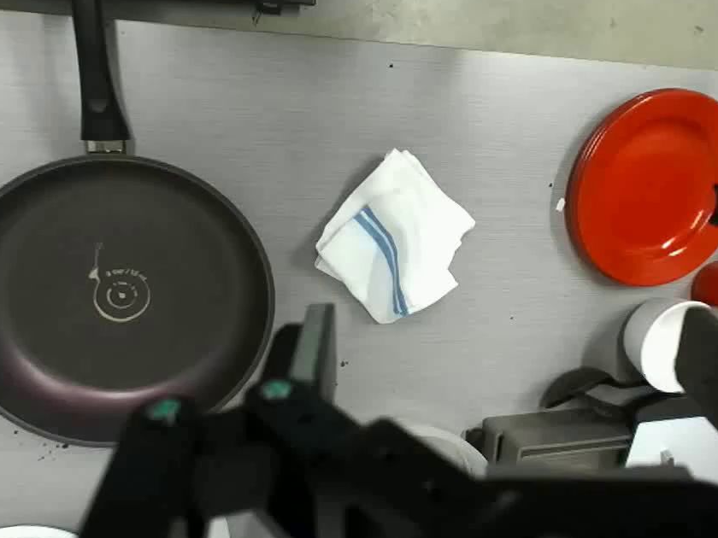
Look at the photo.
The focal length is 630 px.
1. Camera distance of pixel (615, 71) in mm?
~750 millimetres
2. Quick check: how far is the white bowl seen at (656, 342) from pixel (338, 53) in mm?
~542 millimetres
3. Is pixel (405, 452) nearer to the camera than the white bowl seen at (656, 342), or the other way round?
pixel (405, 452)
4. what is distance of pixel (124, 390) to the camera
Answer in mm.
~724 millimetres
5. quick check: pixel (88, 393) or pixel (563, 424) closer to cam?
pixel (88, 393)
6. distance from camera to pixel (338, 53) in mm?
~677 millimetres
